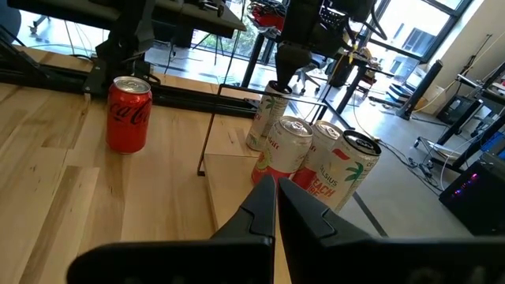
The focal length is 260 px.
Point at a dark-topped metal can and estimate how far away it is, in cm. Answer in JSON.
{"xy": [351, 160], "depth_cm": 31.7}
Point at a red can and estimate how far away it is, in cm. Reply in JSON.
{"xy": [130, 95], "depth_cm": 38.9}
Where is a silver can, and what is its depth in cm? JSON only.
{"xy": [272, 106], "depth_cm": 53.2}
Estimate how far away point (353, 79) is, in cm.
356.6
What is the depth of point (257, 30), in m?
2.45
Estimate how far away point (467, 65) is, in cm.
444.2
